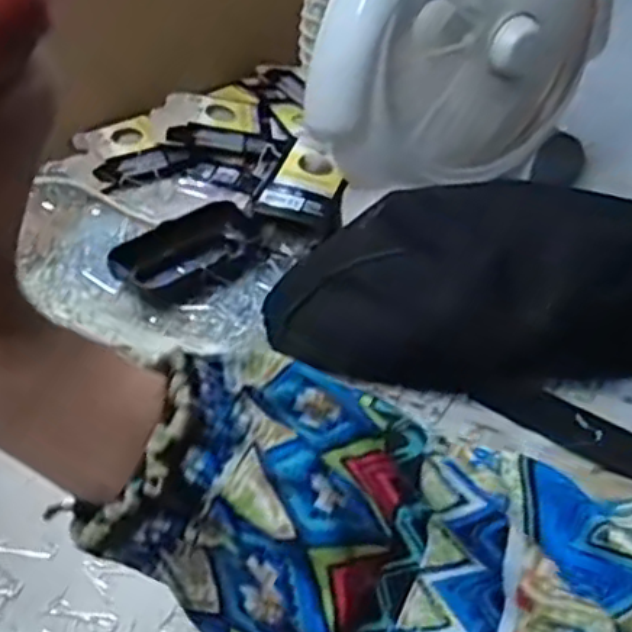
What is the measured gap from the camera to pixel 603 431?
0.489 meters

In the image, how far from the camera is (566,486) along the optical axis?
0.986 feet

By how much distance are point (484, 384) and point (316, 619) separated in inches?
11.40

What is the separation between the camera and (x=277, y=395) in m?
0.278

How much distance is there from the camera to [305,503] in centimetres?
24.9

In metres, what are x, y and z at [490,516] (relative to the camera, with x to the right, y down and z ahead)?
(0.049, 0.058, 0.251)

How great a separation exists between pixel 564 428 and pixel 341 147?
0.755 feet

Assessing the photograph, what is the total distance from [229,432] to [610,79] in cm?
71.7

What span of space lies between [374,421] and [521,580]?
2.38 inches

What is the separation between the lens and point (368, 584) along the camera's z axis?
0.259 metres

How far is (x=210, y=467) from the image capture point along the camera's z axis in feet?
0.797

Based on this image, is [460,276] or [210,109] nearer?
[460,276]

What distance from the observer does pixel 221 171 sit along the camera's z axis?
0.673m

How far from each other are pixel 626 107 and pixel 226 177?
15.51 inches

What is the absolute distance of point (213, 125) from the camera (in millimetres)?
686

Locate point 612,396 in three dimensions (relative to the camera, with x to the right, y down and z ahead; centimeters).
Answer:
(16.6, 4.6, 51.1)

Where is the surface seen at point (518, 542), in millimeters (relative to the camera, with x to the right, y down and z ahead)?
(56, 65, 251)

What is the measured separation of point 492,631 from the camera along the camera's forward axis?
254mm

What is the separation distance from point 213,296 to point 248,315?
2.9cm
